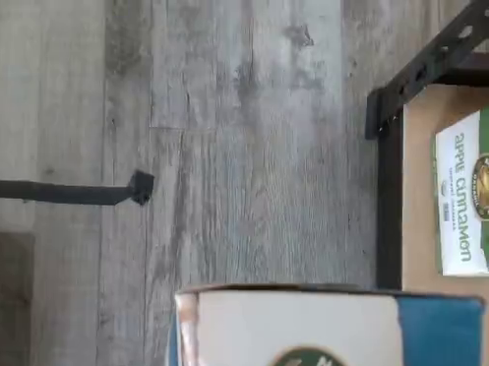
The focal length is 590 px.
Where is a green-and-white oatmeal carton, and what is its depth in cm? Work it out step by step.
Pixel: (460, 147)
Edges: (461, 120), (461, 275)
Span in the image = 275 − 120 = 155 px
Real span ≈ 12.5 cm
Depth = focal length × real span ÷ span in the image = 590 × 12.5 ÷ 155 = 47.6 cm
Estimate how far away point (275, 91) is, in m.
0.62
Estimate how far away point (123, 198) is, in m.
0.60
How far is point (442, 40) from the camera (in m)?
0.45
